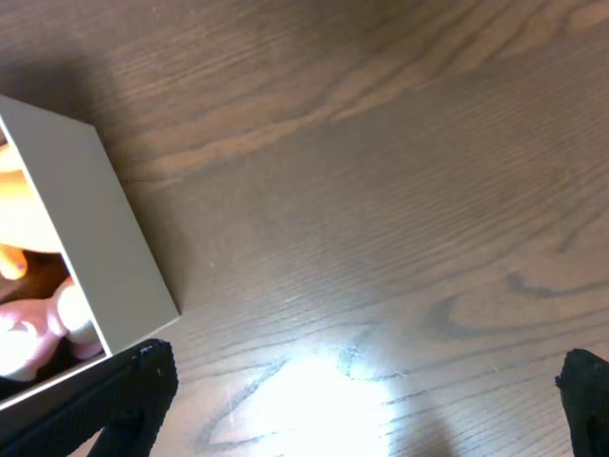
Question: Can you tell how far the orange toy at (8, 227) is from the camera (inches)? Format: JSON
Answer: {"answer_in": 11.6}

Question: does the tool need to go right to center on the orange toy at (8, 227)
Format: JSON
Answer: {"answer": false}

